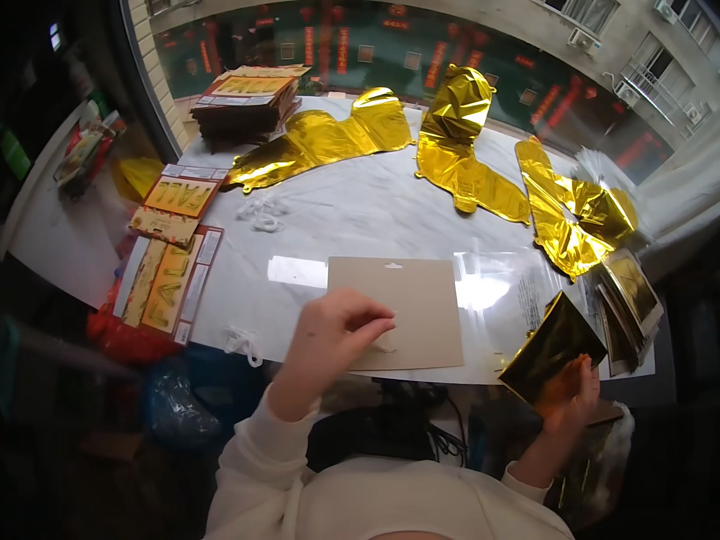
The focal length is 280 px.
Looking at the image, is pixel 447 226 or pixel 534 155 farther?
pixel 534 155

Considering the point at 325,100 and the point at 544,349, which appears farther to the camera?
the point at 325,100

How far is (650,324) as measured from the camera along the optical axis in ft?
1.066

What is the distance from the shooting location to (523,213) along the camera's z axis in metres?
0.475

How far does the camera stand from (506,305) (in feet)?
1.312

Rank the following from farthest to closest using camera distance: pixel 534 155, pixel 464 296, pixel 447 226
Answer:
pixel 534 155
pixel 447 226
pixel 464 296

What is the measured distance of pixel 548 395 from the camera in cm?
27.9

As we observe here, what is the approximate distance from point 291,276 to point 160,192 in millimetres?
361

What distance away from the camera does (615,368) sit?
13.89 inches

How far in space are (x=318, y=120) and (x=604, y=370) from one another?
0.804m

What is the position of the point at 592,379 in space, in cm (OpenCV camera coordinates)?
(30.3, 14.2, 24.7)

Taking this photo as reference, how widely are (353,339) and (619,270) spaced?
0.574 metres

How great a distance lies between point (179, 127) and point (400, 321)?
125.3 centimetres

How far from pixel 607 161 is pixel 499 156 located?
358 millimetres

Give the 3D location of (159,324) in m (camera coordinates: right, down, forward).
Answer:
(-0.321, 0.079, 0.350)

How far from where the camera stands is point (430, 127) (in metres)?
0.538

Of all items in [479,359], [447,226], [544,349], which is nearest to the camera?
[544,349]

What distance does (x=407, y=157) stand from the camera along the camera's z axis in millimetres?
513

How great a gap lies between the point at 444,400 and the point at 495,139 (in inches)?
24.33

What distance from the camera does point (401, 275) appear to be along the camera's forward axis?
41.1cm

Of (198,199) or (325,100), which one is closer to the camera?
(198,199)

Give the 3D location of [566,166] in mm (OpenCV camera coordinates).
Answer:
(544, -295, 557)

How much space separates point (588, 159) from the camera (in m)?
0.488
